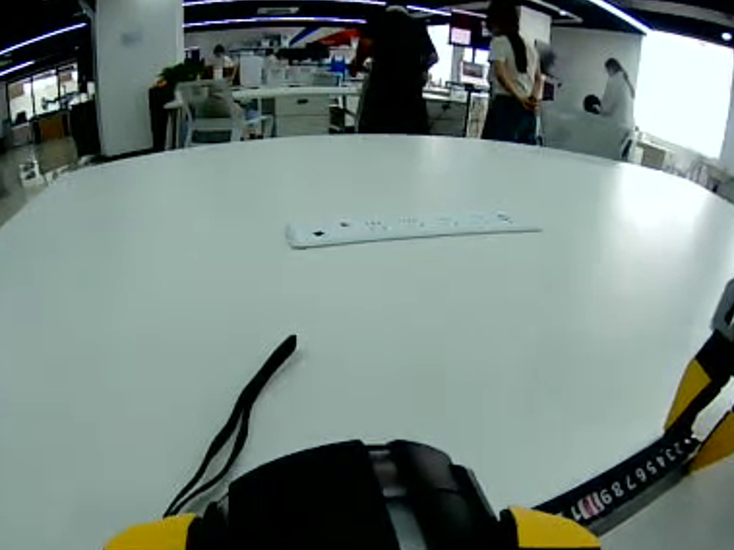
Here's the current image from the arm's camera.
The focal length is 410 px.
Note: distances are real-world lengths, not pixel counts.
<question>The spot at pixel x=299, y=91 is how far from the spot at pixel x=640, y=169?</question>
<answer>approximately 236.3 cm</answer>
<question>What depth does the camera see the spot at pixel x=537, y=318 at?</question>
<answer>approximately 29.1 cm</answer>
<question>How far off is the spot at pixel x=603, y=248 from whoever took this picture?</question>
<answer>approximately 43.8 cm</answer>
